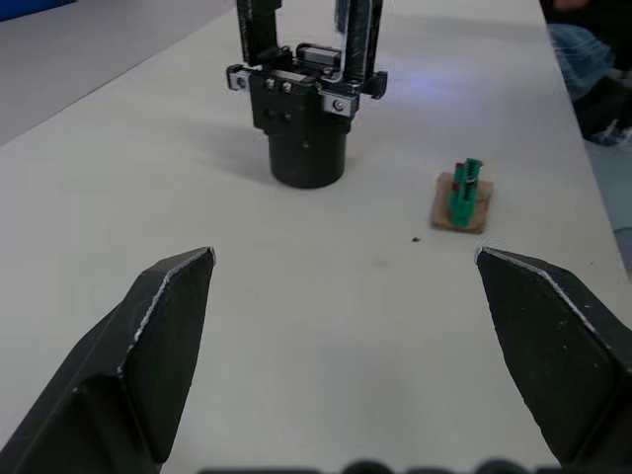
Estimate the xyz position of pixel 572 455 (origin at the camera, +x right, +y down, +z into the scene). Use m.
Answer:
(0.044, 0.038, 0.066)

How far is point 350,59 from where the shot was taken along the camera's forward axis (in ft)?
0.60

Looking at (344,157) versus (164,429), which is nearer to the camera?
(164,429)

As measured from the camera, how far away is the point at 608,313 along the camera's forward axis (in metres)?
0.07

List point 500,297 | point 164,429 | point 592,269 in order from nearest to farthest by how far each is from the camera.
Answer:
point 164,429 < point 500,297 < point 592,269

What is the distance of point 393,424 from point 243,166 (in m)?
0.18

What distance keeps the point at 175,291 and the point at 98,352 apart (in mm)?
18

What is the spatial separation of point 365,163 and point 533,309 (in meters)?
0.19

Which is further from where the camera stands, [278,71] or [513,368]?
[278,71]

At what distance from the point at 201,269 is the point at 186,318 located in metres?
0.01

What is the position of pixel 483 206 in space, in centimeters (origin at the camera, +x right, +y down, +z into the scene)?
(9.3, -1.6, 21.7)

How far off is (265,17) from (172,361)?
0.620ft

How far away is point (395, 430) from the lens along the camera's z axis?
5.21 inches

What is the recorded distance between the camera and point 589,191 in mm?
227

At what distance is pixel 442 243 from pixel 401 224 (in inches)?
0.96

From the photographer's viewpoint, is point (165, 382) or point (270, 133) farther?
point (270, 133)

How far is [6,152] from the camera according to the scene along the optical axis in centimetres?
27.7

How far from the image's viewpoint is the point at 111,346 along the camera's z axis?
6.1cm

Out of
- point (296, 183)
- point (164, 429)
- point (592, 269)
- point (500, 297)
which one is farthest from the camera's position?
point (296, 183)

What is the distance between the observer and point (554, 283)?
7.3 centimetres

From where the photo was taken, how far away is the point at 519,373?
8.2 cm

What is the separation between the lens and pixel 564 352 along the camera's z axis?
6.8cm

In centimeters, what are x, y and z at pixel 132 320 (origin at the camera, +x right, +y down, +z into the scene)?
(-3.1, 1.4, 6.5)
